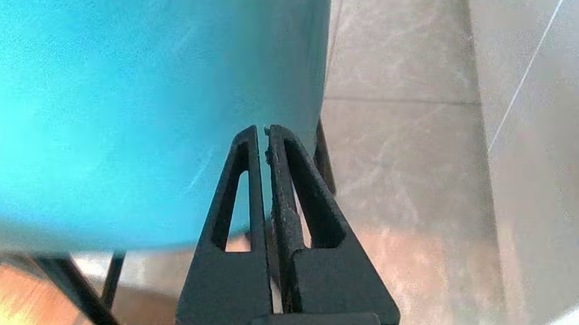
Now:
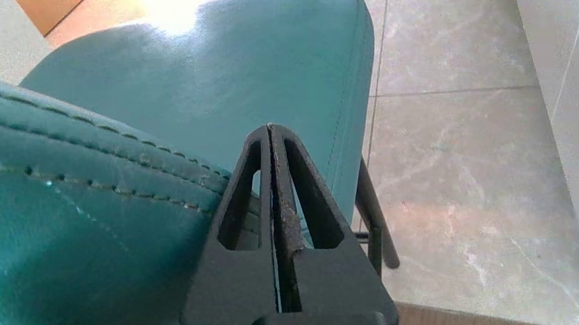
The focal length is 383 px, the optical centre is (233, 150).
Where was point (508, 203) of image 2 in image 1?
[438, 229]
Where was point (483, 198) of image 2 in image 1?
[415, 222]
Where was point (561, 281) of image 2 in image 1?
[478, 316]
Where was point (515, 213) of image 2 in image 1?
[444, 240]
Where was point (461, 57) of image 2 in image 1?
[410, 63]
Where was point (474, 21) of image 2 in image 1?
[427, 23]
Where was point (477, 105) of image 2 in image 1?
[420, 118]
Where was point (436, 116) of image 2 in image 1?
[379, 127]
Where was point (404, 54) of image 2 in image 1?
[355, 53]
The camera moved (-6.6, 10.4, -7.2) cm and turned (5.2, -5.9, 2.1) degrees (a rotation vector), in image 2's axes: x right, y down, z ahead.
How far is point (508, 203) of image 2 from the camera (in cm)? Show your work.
Match in image 1: (438, 229)
Lens distortion: small
With the camera's turn undone = (438, 229) rotated by (-5.2, 5.9, -2.1) degrees = (501, 263)
Disparity in y = 263 - 203 = 60 px
Pixels from centre = 263 - 150 = 113 px
Depth = (focal length * move down - pixels from centre * move ahead) / disparity = (383 * 10.4 - 113 * (-7.2)) / 60 = (3983.2 - (-813.6)) / 60 = 4796.8 / 60 = 79.9 cm
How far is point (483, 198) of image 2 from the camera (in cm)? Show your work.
Match in image 1: (415, 222)
Lens distortion: small
With the camera's turn undone = (415, 222) rotated by (-5.2, 5.9, -2.1) degrees = (474, 256)
Disparity in y = 256 - 198 = 58 px
Pixels from centre = 256 - 150 = 106 px
Depth = (focal length * move down - pixels from centre * move ahead) / disparity = (383 * 10.4 - 106 * (-7.2)) / 58 = (3983.2 - (-763.2)) / 58 = 4746.4 / 58 = 81.8 cm
